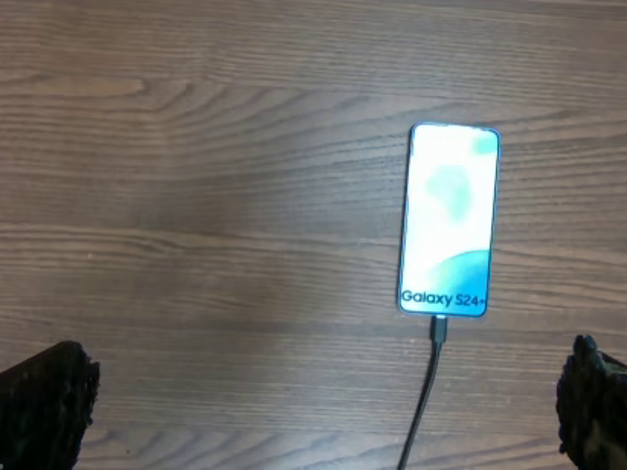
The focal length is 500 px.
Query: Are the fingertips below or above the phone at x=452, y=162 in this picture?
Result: below
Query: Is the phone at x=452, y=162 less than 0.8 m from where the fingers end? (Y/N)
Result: Y
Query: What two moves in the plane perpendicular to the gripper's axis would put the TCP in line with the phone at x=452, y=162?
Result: right by 0.098 m; down by 0.084 m
